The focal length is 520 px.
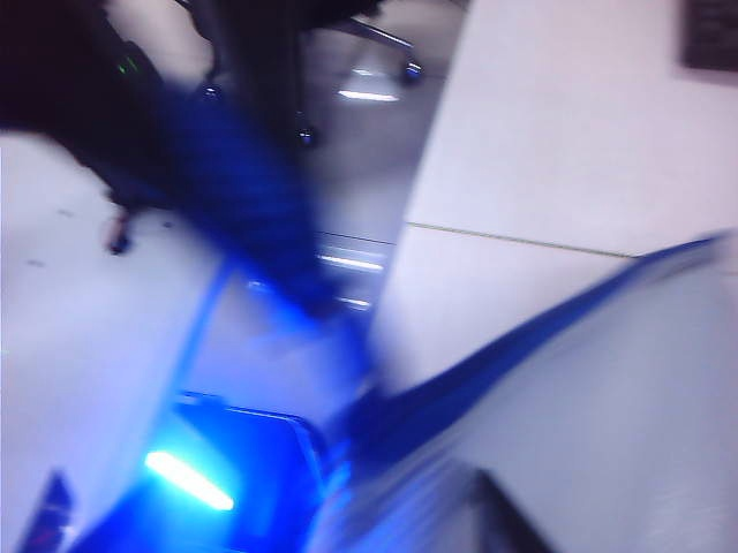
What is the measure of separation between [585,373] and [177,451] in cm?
26.0

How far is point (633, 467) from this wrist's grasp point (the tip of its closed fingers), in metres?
0.267

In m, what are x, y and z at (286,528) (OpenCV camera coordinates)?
(-0.051, 0.146, 0.303)

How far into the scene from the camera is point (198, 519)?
0.312 m

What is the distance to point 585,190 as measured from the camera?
15.95 inches

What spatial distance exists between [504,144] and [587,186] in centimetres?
7.6

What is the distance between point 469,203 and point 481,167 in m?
0.038

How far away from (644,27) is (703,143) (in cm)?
14.8

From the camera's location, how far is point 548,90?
0.463 m

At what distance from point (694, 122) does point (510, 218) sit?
0.578 feet

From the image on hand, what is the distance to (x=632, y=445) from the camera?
0.305m

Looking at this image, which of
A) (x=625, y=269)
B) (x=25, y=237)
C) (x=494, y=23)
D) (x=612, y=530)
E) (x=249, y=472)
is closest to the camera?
(x=612, y=530)

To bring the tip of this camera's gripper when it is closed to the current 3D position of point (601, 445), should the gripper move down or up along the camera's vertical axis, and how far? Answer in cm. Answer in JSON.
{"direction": "down", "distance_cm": 6.1}

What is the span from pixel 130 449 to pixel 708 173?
1.499 ft

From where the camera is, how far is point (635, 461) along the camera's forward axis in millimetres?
301

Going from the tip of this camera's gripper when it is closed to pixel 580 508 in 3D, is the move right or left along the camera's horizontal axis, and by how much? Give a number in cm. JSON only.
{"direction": "right", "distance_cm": 12.3}

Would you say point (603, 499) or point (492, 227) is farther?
point (492, 227)

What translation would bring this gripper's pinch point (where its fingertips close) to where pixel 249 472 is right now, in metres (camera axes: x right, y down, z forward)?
(-0.068, 0.085, 0.227)

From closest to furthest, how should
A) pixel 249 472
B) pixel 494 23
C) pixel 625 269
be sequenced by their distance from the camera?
pixel 249 472 < pixel 625 269 < pixel 494 23

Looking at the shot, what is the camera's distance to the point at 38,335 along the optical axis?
1.289ft

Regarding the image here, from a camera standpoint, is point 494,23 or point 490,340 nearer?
point 490,340

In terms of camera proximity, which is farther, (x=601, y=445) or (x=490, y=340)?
(x=490, y=340)

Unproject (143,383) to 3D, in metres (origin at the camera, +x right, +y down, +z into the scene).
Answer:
(-0.161, 0.075, 0.365)

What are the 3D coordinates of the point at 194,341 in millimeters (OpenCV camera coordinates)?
(-132, 49, 383)

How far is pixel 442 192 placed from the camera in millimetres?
421

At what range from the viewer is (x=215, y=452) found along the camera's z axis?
33.2cm

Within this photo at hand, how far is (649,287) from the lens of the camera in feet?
1.163
